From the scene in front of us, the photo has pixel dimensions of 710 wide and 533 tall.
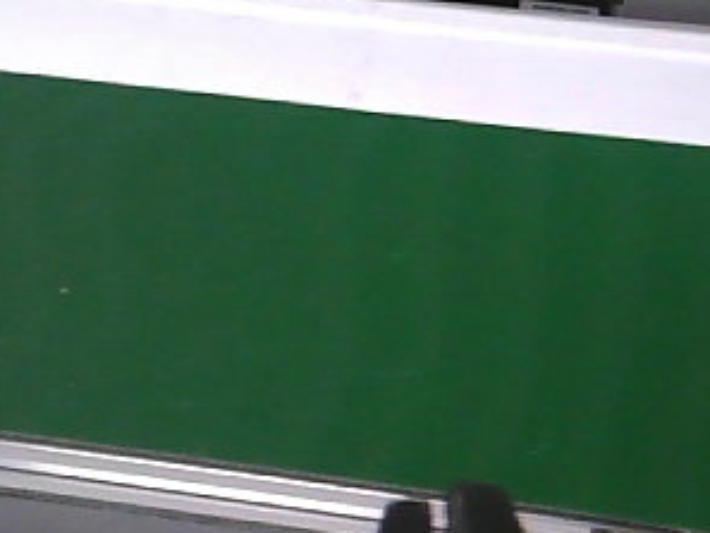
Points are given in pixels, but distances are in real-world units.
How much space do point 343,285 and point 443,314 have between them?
0.103 ft

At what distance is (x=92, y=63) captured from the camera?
0.54m

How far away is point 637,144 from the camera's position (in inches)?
14.69

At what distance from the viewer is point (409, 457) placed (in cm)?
29.7

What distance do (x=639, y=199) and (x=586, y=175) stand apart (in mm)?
19

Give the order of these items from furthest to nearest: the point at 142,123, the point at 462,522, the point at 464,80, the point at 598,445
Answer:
the point at 464,80 → the point at 142,123 → the point at 598,445 → the point at 462,522

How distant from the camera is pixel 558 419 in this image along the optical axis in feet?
0.99

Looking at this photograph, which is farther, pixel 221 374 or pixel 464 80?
pixel 464 80

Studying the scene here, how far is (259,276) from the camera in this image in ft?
1.13

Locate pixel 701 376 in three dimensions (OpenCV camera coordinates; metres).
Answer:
(0.093, 0.029, 0.306)

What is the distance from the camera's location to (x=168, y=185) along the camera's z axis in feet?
1.23

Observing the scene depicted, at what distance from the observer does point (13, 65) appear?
538mm

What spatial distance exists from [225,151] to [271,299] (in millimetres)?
68

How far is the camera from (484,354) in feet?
1.04

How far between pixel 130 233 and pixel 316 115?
76 millimetres

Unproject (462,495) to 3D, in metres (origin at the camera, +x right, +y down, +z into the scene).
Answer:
(0.010, 0.022, 0.112)

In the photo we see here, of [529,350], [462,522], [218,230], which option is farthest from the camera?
[218,230]

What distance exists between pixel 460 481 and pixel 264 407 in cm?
5.7

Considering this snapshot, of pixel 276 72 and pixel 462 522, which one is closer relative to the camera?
pixel 462 522

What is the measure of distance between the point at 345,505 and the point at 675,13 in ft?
1.05

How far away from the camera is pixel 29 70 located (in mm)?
535

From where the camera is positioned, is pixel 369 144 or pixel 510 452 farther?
pixel 369 144

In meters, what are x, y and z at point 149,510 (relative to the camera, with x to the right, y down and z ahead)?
(-0.054, 0.064, 0.315)
